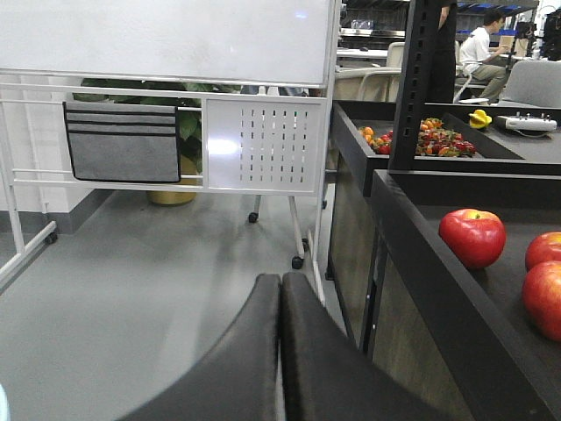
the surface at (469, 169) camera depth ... 101.7cm
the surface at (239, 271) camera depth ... 189.7cm
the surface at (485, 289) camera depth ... 62.6cm
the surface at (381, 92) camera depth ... 175.2cm
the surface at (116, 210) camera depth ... 242.9cm
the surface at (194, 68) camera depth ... 152.2cm
